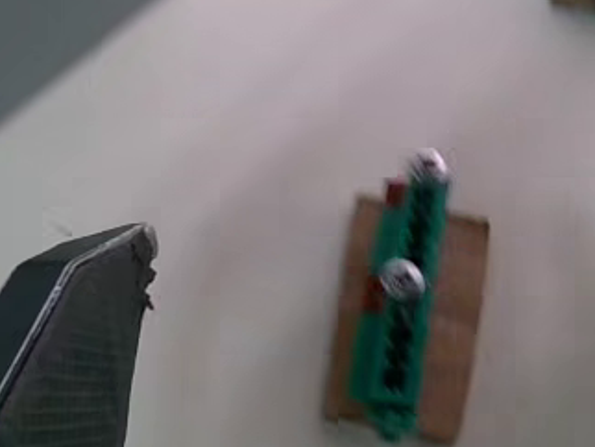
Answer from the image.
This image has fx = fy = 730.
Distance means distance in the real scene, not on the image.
Kindly provide the distance between point (411, 403) and point (418, 318). -> 1.4 centimetres.
Where along the depth axis is point (396, 207), counting from the camera? -> 12.8 centimetres.
Which is further off, point (501, 333) or point (115, 276)? -> Point (501, 333).
